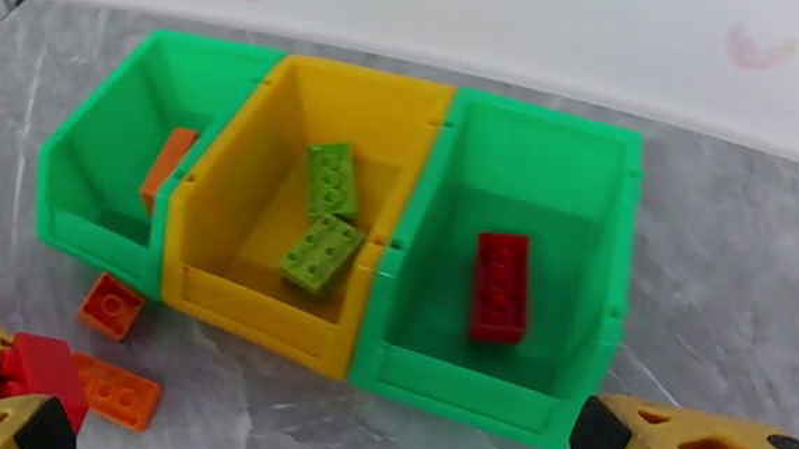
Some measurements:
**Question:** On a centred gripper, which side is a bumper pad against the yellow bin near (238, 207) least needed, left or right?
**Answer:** Right.

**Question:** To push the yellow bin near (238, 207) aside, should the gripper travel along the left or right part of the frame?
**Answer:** Left.

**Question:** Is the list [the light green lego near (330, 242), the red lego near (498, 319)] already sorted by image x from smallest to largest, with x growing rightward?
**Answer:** Yes.

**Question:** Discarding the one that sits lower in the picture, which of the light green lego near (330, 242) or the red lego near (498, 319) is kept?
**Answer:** The light green lego.

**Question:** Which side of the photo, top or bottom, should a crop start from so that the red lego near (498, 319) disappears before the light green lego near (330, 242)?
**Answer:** Bottom.

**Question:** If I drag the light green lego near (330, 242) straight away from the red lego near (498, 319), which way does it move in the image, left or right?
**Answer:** Left.

